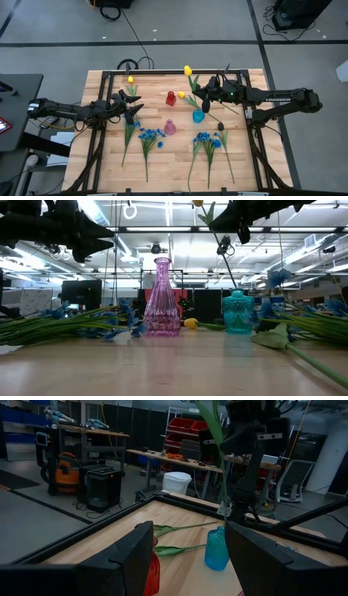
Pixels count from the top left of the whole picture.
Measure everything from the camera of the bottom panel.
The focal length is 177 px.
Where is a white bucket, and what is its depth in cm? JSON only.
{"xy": [175, 482], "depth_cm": 236.9}
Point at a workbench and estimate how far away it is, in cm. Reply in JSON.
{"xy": [188, 464], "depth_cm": 276.2}
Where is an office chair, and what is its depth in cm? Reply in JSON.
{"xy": [291, 481], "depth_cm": 261.4}
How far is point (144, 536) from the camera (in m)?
0.084
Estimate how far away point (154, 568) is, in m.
0.320
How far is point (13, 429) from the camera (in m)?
3.618
